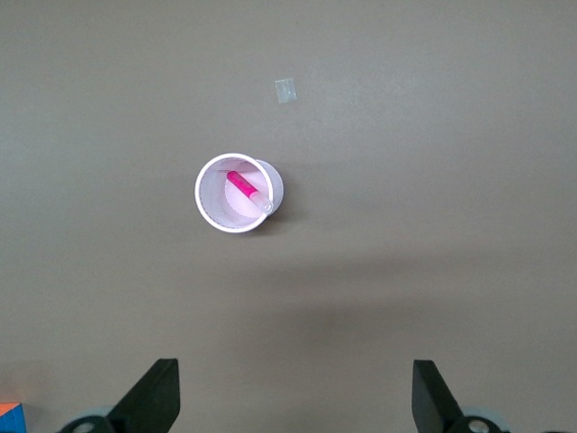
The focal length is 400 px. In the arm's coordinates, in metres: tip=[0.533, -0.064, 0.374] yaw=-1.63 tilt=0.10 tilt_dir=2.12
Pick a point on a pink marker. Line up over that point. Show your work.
Pink marker: at (242, 184)
Where the gripper would land: (337, 224)
Offset right in the picture ≈ -0.115 m
Offset up in the picture ≈ 0.058 m
Picture right, in the arm's axes = (cos(yaw), sin(yaw)) = (cos(-1.63), sin(-1.63)) = (-0.059, -0.998)
Picture up, in the arm's axes = (-sin(yaw), cos(yaw)) = (0.998, -0.059)
Move = offset right × picture right + offset up × picture up = -0.115 × (-0.059, -0.998) + 0.058 × (0.998, -0.059) = (0.065, 0.111) m
Target = tip + move = (0.533, -0.064) + (0.065, 0.111) = (0.598, 0.047) m
Length of the move = √(0.065² + 0.111²) = 0.129 m
Already lined up (within 0.02 m)? 0.129 ≥ 0.02, so no
